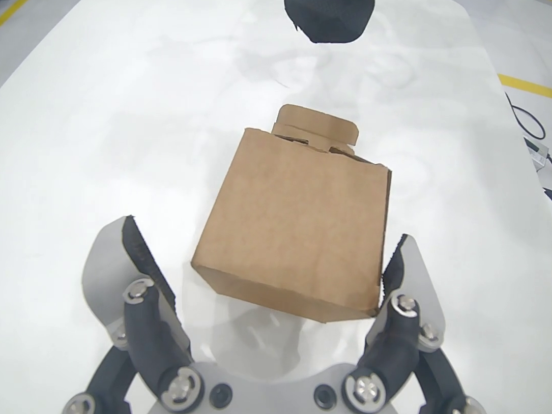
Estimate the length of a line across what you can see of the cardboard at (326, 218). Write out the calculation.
True size ~ 7.9 cm
Endpoints: (220, 190), (384, 234)
Size in the image = sqrt((384 - 220)**2 + (234 - 190)**2) = 170 px
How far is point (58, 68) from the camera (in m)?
0.24
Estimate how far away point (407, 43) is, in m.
0.33
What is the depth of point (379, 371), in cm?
6.7
